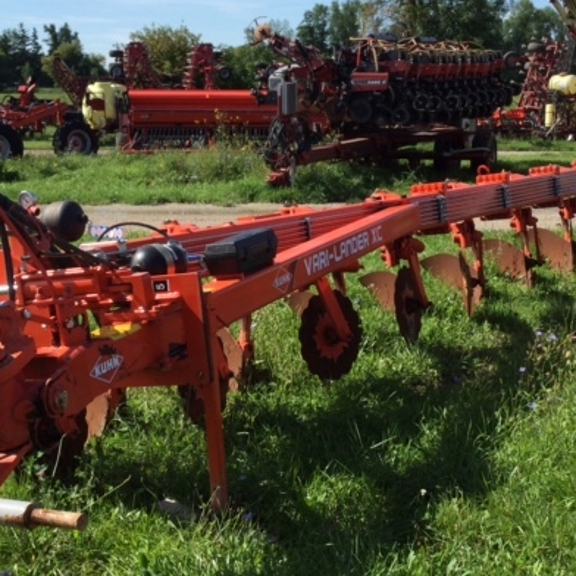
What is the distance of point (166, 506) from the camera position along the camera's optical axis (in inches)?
142

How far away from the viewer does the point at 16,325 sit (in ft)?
9.60

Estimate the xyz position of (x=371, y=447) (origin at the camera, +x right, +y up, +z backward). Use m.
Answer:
(0.38, -0.73, -4.18)

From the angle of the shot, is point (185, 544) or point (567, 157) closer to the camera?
point (185, 544)

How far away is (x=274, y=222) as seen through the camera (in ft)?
16.7

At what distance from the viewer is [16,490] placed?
12.1 feet

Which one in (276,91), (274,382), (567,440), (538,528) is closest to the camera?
(538,528)

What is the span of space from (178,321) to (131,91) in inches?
671

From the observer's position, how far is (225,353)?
5.05 metres

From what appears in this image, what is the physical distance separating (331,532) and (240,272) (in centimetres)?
112

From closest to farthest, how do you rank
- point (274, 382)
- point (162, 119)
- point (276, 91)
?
point (274, 382)
point (276, 91)
point (162, 119)

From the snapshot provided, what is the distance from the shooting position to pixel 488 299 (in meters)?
6.86

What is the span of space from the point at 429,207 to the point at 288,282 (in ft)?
6.14

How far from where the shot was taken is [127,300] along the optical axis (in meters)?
3.35

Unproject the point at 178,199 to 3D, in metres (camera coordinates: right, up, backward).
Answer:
(-1.67, 1.36, -13.76)

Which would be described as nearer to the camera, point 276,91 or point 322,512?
point 322,512

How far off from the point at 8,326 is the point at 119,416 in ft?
5.85

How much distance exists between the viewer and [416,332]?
228 inches

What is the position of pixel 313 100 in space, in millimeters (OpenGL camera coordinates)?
(379, 2792, -13542)

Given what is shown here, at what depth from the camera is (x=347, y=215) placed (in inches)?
216

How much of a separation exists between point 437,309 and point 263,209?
6572mm

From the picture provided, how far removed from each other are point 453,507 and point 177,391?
1929 mm

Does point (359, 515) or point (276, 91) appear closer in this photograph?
point (359, 515)
